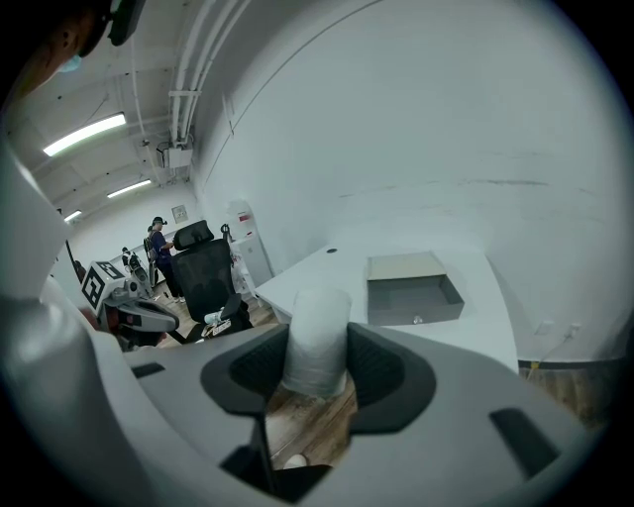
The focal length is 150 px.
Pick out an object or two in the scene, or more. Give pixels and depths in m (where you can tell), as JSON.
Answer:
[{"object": "white wrapped cylinder", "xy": [315, 342], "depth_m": 0.089}, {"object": "box", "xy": [414, 287], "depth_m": 0.400}, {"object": "person", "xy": [158, 243]}]

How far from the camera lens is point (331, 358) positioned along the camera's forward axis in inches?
3.57

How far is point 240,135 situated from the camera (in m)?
1.198

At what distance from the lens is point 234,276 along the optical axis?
6.835 feet

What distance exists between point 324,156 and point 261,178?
0.740m

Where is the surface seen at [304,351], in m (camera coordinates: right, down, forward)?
(-0.008, 0.067, 0.088)

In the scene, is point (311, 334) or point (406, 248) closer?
point (311, 334)

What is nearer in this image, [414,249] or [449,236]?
[449,236]

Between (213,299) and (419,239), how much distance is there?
134.8cm

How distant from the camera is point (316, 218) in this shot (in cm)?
101.5

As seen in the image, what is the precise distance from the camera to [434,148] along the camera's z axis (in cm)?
43.6

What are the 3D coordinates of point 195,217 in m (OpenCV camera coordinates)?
(-3.785, -1.053, 3.833)

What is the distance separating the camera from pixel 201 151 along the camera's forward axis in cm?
215.5

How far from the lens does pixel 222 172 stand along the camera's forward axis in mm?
1778

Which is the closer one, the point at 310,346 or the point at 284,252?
the point at 310,346

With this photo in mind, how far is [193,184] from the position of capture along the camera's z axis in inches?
135.11

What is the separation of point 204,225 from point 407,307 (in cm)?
125.8

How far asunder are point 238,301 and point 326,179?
87.5cm
